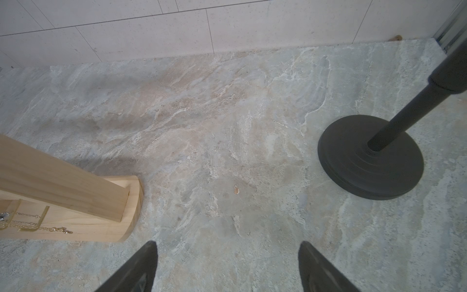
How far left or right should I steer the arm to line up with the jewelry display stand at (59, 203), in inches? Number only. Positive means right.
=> -6.2
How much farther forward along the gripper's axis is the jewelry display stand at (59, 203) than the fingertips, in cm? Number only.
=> 5.4
